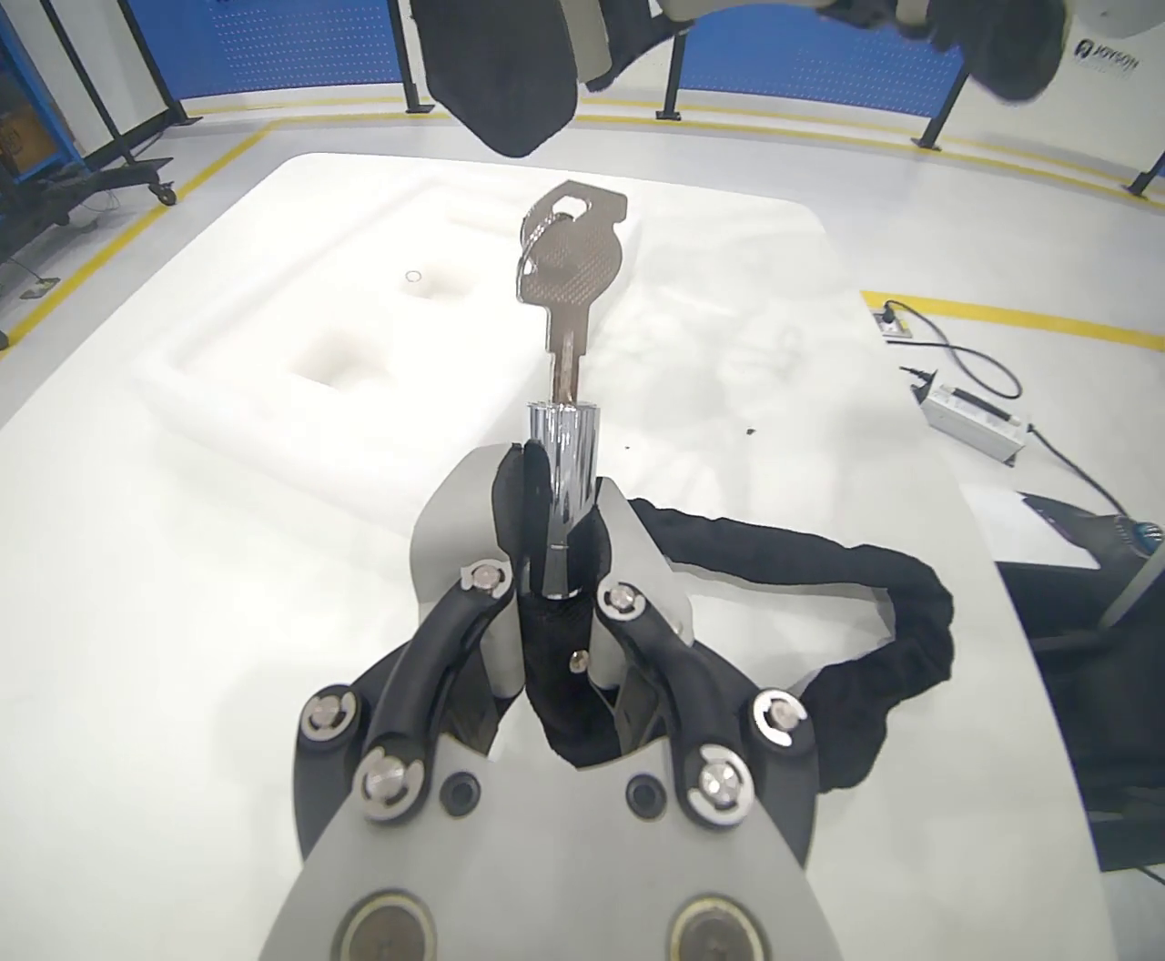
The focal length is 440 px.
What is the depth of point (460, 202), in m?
0.347
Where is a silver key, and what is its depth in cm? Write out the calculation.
Location: (572, 258)
Edge pixels: (517, 287), (599, 295)
Apparent size = sqrt((599 - 517)^2 + (295 - 287)^2) = 82 px
Real size: about 2.0 cm
Distance from the camera = focal length * real size / apparent size = 440 * 2.0 / 82 = 10.7 cm
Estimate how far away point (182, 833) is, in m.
0.141
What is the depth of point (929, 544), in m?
0.225
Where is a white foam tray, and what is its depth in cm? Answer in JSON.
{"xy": [349, 379], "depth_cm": 24.8}
